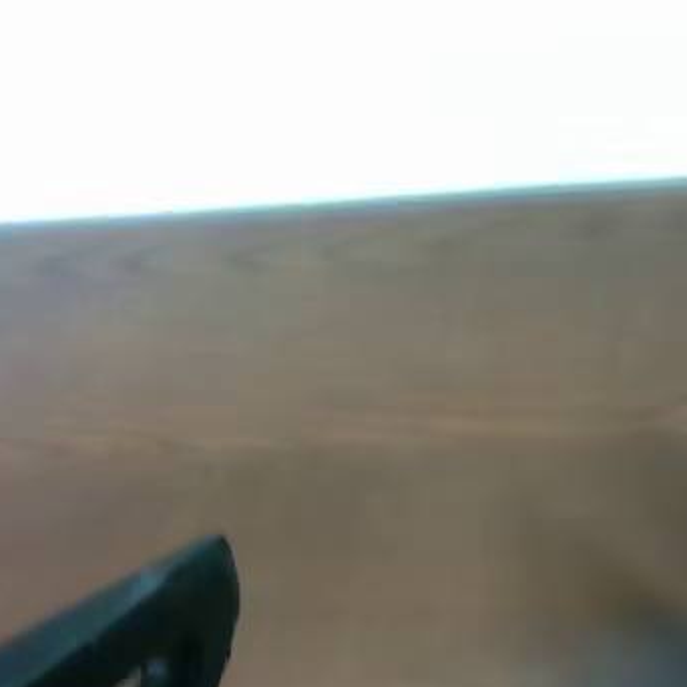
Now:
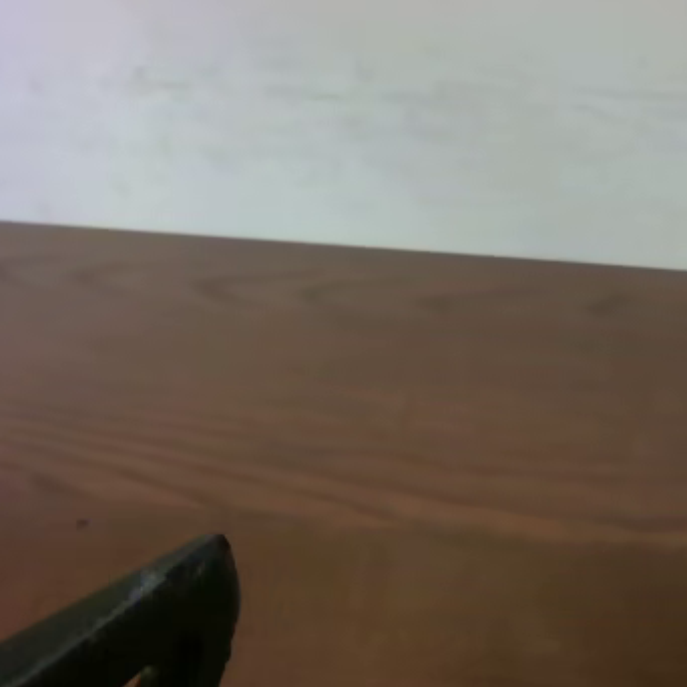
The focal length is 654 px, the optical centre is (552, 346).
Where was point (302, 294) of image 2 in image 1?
[323, 254]
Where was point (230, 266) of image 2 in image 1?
[253, 236]
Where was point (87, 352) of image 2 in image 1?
[160, 335]
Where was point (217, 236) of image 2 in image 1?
[233, 206]
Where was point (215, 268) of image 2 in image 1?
[241, 239]
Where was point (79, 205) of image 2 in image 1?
[103, 196]
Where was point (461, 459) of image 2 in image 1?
[484, 384]
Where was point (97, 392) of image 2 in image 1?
[180, 368]
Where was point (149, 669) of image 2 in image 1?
on the gripper
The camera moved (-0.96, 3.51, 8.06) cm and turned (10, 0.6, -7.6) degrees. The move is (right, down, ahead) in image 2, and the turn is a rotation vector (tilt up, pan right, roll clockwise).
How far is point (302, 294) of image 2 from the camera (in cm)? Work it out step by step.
Match in image 1: (323, 254)
Lens distortion: small
With the camera's turn undone = (323, 254) rotated by (-10, -0.6, 7.6) degrees = (325, 339)
Parallax in y = 339 - 294 = 45 px
Pixels from centre = 339 - 346 = -7 px
Depth = (focal length × move down - pixels from centre × move ahead) / parallax = (654 × 3.51 - (-7) × 8.06) / 45 = (2295.54 - (-56.42)) / 45 = 2351.96 / 45 = 52.3 cm
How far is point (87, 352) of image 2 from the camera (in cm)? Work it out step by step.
Match in image 1: (160, 335)
Lens distortion: small
With the camera's turn undone = (160, 335) rotated by (-10, -0.6, 7.6) degrees = (146, 397)
Parallax in x = 146 - 87 = 59 px
Pixels from centre = 146 - 552 = -406 px
Depth = (focal length × move right - pixels from centre × move ahead) / parallax = (654 × (-0.96) - (-406) × 8.06) / 59 = (-627.84 - (-3272.36)) / 59 = 2644.52 / 59 = 44.8 cm
